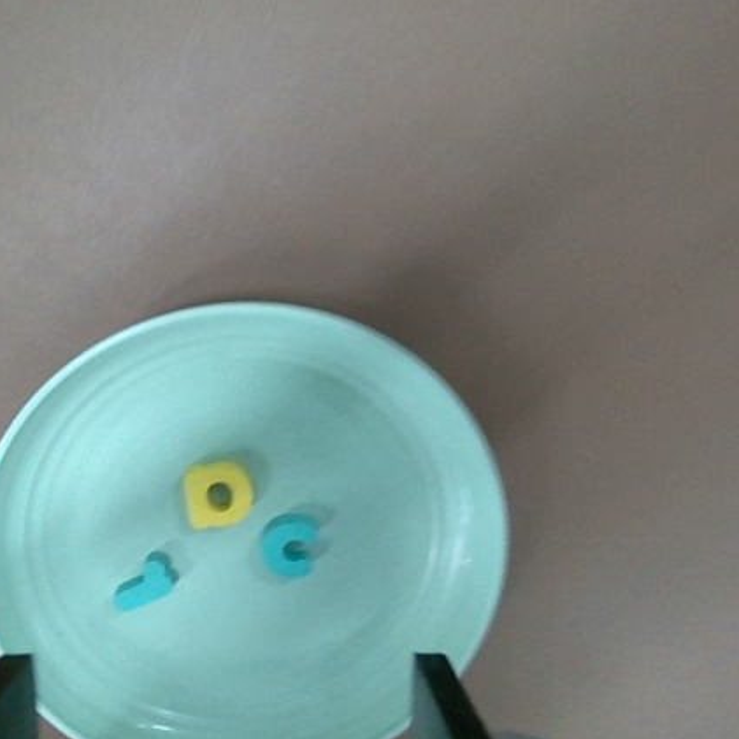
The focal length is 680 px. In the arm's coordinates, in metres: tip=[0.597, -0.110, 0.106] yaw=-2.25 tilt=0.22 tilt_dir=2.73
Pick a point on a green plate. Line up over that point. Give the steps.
Green plate: pixel (253, 678)
Going straight down, the gripper lands at: (225, 502)
Error right in the picture ≈ 0.008 m
Error up in the picture ≈ -0.082 m
Picture right, in the arm's axes = (cos(yaw), sin(yaw)) = (cos(-2.25), sin(-2.25)) = (-0.628, -0.778)
Picture up, in the arm's axes = (-sin(yaw), cos(yaw)) = (0.778, -0.628)
Move = error right * picture right + error up * picture up = 0.008 * (-0.628, -0.778) + (-0.082) * (0.778, -0.628) = (-0.069, 0.045) m
Goal = tip + move = (0.597, -0.110) + (-0.069, 0.045) = (0.528, -0.065) m
Distance to move = sqrt((-0.069)^2 + 0.045^2) = 0.082 m
Lined up before the move (within 0.02 m)? 0.082 >= 0.02, so no
